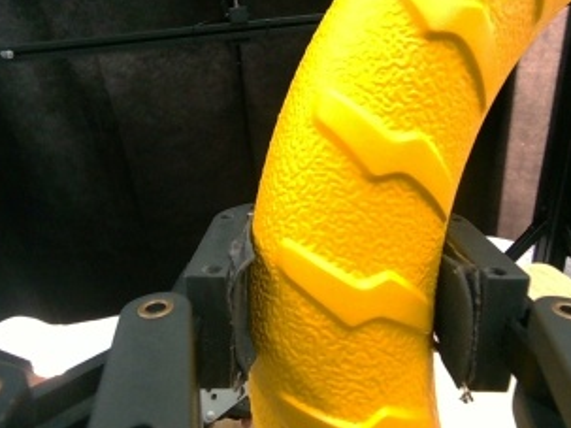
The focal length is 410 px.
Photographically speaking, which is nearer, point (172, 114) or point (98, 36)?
point (98, 36)

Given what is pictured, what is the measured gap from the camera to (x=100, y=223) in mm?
1282

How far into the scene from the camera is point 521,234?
150.8cm

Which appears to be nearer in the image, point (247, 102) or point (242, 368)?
point (242, 368)

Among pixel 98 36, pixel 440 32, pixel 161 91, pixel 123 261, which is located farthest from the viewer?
pixel 123 261

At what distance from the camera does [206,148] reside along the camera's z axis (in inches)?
48.43

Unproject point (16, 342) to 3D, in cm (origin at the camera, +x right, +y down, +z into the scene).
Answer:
(-89.0, 42.5, 138.4)

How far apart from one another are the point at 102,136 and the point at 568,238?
149.1cm

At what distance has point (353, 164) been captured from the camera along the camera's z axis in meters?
0.074

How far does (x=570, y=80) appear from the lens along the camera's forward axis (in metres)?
1.146

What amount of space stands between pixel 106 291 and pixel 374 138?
1488 millimetres

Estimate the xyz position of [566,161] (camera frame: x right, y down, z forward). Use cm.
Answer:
(86.8, -16.3, 122.2)

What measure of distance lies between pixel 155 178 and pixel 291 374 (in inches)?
48.33

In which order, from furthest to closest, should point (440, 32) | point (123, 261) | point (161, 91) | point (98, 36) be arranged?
point (123, 261) > point (161, 91) > point (98, 36) > point (440, 32)

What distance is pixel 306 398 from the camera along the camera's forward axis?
0.269 ft

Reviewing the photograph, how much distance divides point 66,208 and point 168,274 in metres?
0.370

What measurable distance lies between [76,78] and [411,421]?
1.222 metres

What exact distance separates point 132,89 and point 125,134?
0.129 m

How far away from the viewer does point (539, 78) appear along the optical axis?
4.137 feet

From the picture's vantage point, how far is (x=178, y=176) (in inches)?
49.17

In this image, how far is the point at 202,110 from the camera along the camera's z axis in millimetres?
1186

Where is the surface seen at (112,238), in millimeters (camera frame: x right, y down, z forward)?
(-542, 77, 1307)

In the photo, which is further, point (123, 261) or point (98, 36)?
point (123, 261)
